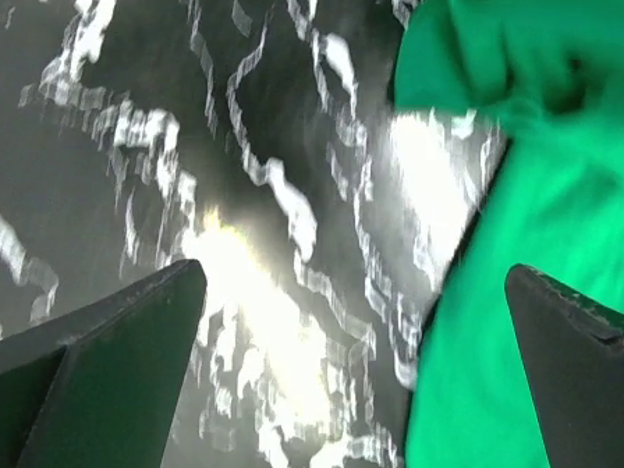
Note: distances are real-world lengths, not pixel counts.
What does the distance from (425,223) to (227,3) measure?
6.26 inches

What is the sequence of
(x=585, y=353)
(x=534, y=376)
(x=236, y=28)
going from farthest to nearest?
(x=236, y=28), (x=534, y=376), (x=585, y=353)

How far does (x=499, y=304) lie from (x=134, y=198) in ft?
0.700

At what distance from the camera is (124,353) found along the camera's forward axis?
111 millimetres

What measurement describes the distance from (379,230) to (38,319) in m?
0.192

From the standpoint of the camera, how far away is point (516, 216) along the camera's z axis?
304 mm

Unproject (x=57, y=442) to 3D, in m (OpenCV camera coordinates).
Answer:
(-0.039, 0.032, 0.089)

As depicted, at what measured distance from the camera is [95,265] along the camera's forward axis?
304 mm

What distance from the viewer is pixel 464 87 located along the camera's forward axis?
286 millimetres

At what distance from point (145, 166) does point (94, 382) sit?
210 mm

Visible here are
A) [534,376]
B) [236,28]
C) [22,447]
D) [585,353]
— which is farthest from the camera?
[236,28]

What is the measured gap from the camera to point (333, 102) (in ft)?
0.954

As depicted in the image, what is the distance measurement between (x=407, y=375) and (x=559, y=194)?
14.0 cm

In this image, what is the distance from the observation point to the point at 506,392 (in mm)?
327

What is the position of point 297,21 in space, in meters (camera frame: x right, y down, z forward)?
(-0.007, -0.111, 0.281)

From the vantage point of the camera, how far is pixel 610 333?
0.093 meters

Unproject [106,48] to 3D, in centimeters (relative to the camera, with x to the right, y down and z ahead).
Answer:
(-10.4, -9.5, 28.0)

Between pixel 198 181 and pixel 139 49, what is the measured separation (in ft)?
0.240

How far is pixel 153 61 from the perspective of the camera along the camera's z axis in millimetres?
283

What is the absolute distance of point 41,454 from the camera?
0.085 meters

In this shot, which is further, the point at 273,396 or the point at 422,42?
the point at 273,396

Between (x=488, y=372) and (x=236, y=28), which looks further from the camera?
(x=488, y=372)
